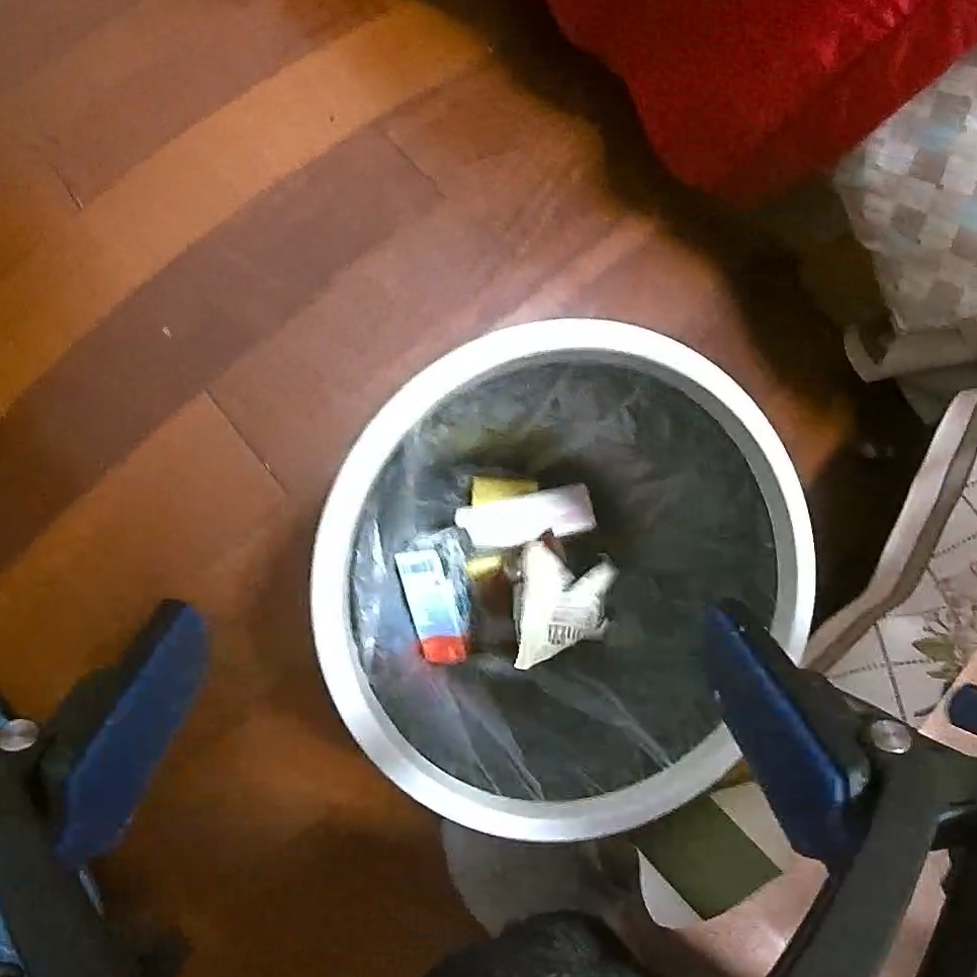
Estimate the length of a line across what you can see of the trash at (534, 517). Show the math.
Real size ≈ 9.7 cm
Opposite edges: (467, 532), (592, 505)
Apparent size = √((592 - 467)² + (532 - 505)²) = 128 px
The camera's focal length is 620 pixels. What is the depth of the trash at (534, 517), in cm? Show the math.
Depth = focal length × real size / apparent size = 620 × 9.7 / 128 = 47.0 cm
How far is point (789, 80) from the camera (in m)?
0.37
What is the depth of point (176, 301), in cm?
52.5
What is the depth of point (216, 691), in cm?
48.0
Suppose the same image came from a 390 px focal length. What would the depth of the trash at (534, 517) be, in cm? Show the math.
Depth = focal length × real size / apparent size = 390 × 9.7 / 128 = 29.6 cm
